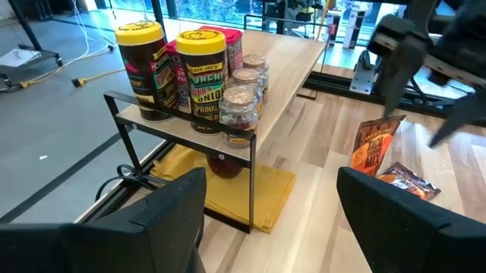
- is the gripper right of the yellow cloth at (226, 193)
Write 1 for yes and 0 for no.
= 1
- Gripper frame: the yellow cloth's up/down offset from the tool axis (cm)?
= 16.3 down
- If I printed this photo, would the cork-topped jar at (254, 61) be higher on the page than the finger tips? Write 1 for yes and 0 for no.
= 1
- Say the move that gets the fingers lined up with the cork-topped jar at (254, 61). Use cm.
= 0.0 to the left, 4.2 up
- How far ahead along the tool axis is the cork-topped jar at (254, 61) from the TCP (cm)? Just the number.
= 22.8
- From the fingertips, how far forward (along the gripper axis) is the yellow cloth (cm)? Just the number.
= 24.6
